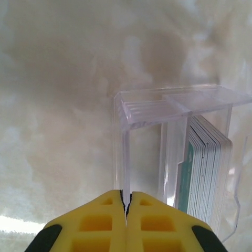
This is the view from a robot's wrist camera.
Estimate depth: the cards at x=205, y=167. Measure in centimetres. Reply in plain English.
It's about 13.2 centimeters away.
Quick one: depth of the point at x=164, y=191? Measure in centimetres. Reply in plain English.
Approximately 17.7 centimeters.
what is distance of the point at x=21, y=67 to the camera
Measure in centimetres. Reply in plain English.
10.6 centimeters from the camera.
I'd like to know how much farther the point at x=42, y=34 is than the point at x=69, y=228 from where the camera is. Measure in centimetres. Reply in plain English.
4.6 centimeters.
